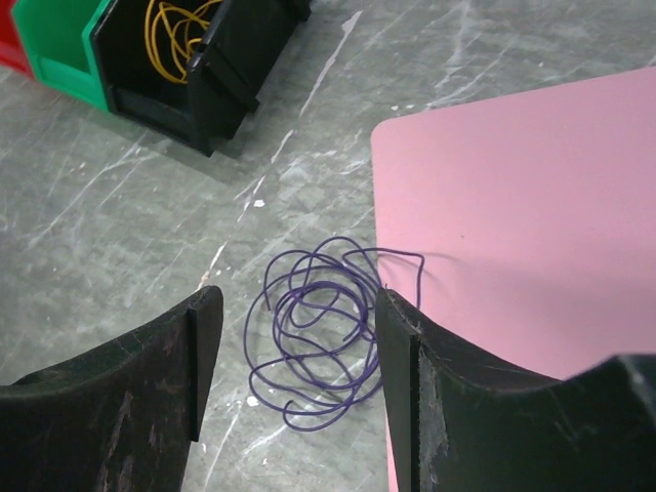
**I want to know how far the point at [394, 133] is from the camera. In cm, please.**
The point at [394, 133] sits about 31.2 centimetres away.

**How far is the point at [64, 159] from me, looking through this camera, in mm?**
Its depth is about 430 millimetres.

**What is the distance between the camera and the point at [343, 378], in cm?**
Its depth is about 27.9 centimetres.

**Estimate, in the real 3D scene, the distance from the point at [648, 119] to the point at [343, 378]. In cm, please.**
23.7 centimetres or so.

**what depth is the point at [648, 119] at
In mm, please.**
It's 262 millimetres away.

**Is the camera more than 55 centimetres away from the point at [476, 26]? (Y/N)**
N

